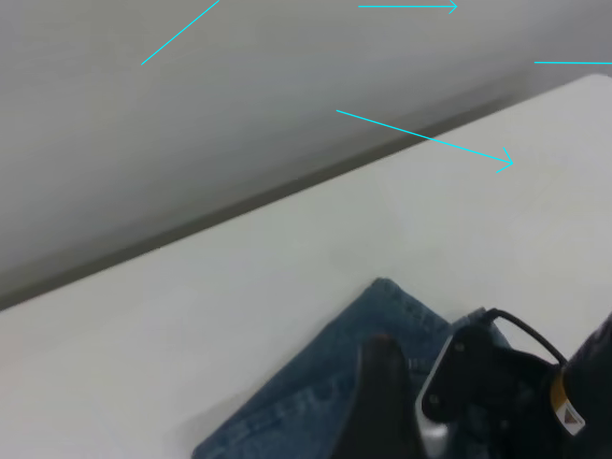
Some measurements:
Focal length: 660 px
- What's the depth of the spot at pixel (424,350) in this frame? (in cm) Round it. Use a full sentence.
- The estimated depth of the spot at pixel (424,350) from the camera is 54 cm.
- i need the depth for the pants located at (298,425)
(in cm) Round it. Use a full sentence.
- The distance from the camera to the pants located at (298,425) is 47 cm.
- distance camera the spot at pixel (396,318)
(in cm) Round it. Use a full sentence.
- The spot at pixel (396,318) is at a depth of 56 cm.
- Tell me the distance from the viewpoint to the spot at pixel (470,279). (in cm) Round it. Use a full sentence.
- The spot at pixel (470,279) appears at a camera distance of 62 cm.
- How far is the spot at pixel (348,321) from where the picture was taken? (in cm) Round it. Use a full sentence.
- The picture puts the spot at pixel (348,321) at a depth of 56 cm.
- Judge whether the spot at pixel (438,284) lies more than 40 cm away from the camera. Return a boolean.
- true
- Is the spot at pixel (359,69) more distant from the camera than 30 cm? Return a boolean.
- true
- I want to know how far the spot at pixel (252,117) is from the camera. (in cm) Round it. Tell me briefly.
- The depth of the spot at pixel (252,117) is 61 cm.
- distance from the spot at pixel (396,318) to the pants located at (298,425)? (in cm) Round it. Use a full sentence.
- In the real scene, the spot at pixel (396,318) and the pants located at (298,425) are separated by 14 cm, point to point.
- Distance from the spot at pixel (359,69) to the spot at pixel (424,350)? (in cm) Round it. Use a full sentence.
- The distance of the spot at pixel (424,350) from the spot at pixel (359,69) is about 27 cm.
